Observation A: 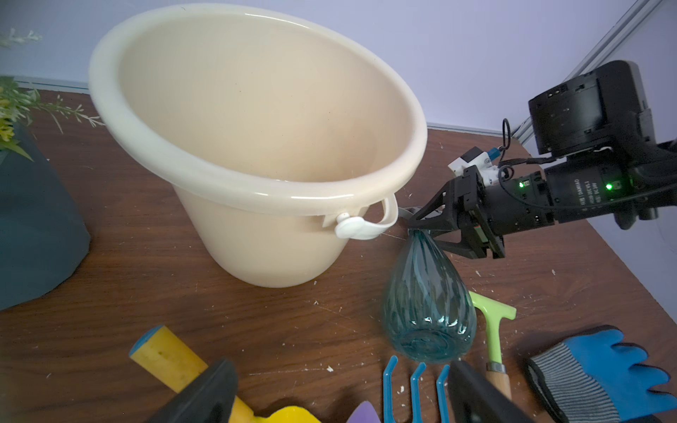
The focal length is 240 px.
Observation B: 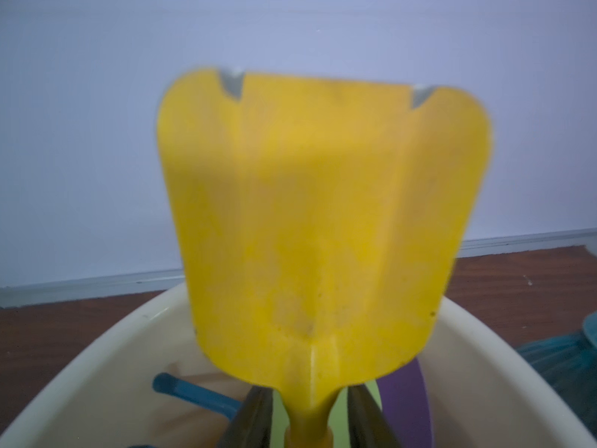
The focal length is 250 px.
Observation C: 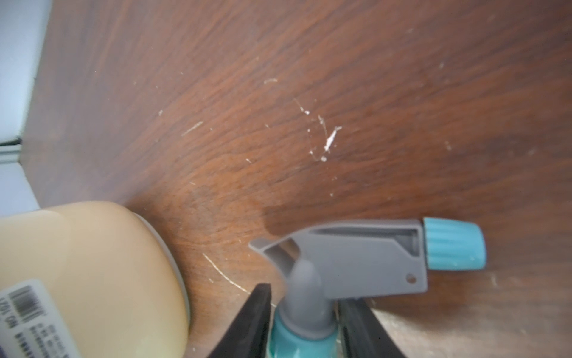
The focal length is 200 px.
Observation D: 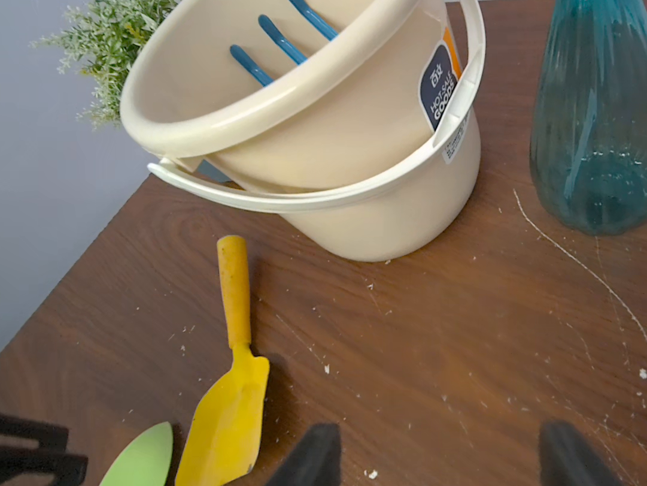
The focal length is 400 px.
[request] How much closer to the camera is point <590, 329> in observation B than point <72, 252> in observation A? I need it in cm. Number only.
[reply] 8.9
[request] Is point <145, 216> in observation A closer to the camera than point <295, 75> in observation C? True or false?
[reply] false
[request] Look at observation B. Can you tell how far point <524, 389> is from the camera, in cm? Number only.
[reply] 9.1
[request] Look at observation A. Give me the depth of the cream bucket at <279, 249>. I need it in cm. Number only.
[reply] 17.7
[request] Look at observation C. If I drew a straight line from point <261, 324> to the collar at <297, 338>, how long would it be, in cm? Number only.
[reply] 1.4
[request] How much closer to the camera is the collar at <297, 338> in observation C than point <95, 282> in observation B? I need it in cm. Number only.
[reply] 30.9
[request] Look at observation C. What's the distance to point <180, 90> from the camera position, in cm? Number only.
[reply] 12.0
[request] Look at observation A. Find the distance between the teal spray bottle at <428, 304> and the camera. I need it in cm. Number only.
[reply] 22.4
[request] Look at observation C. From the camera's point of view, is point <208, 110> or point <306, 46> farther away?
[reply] point <208, 110>
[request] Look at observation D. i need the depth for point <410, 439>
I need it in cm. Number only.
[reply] 26.5
